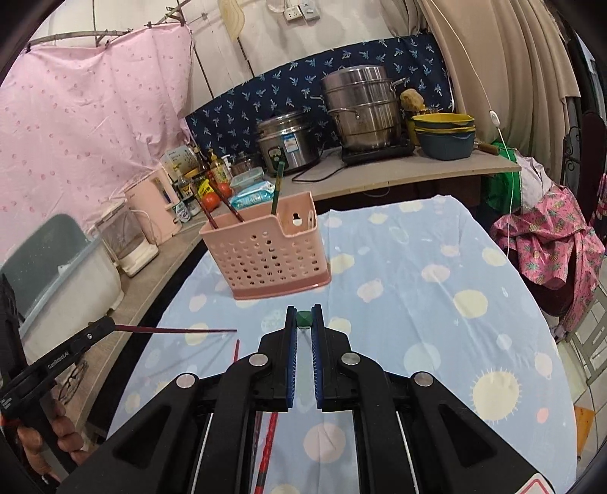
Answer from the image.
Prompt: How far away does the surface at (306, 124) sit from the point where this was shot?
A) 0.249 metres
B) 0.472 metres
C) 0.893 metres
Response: C) 0.893 metres

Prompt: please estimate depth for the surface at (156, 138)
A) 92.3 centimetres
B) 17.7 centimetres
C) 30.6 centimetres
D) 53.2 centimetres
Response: A) 92.3 centimetres

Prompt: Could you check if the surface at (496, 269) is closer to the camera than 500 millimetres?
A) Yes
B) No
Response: A) Yes

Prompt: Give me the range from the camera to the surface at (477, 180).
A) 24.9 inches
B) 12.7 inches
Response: A) 24.9 inches

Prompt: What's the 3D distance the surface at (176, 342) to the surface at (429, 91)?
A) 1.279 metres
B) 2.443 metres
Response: A) 1.279 metres

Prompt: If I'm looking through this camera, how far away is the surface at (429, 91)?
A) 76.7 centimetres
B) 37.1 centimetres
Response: A) 76.7 centimetres

